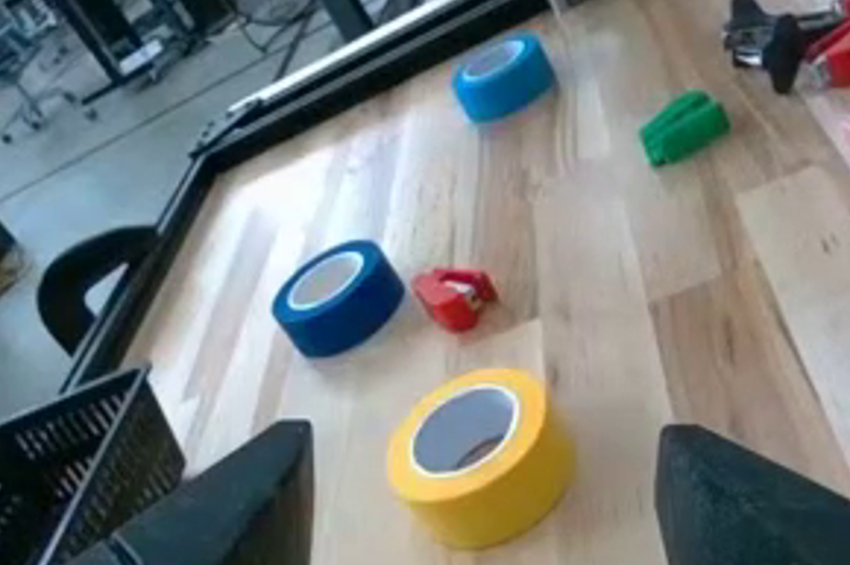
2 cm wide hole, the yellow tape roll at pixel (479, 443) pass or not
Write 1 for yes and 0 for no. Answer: 0
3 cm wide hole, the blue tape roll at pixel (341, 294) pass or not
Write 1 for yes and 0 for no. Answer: 0
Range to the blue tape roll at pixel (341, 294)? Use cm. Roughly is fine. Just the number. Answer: 45
